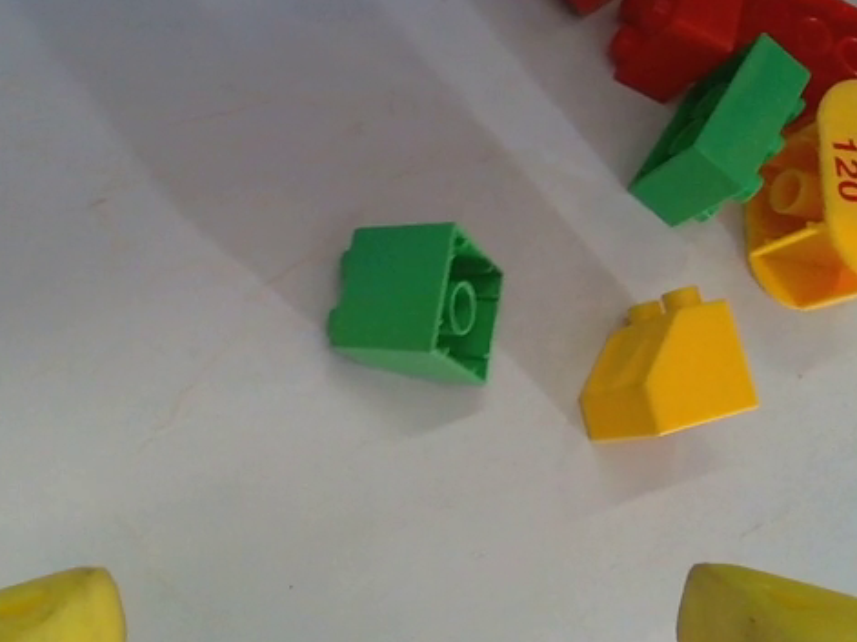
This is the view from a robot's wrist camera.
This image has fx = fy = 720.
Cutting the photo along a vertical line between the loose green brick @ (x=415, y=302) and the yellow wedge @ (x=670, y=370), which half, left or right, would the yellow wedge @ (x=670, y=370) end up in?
Right.
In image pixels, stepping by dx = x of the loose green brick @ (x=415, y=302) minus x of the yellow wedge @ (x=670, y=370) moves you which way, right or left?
Left.
